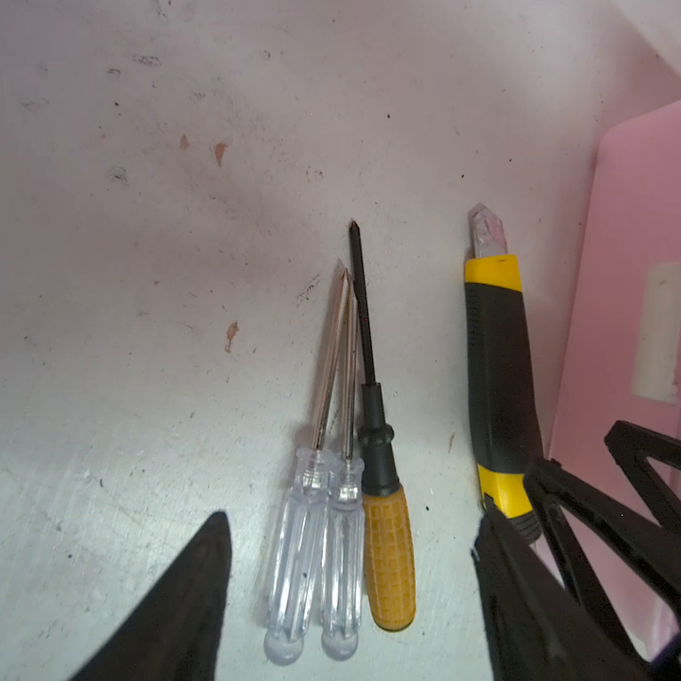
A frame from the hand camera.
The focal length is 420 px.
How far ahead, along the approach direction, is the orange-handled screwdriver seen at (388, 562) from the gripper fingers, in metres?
0.048 metres

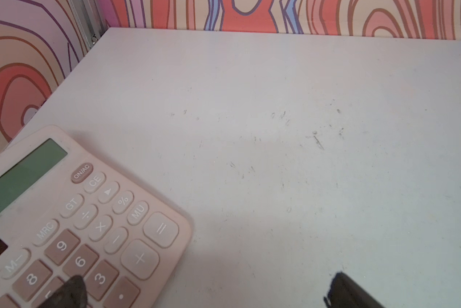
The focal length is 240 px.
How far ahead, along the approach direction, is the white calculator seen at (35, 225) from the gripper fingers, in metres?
0.066 metres

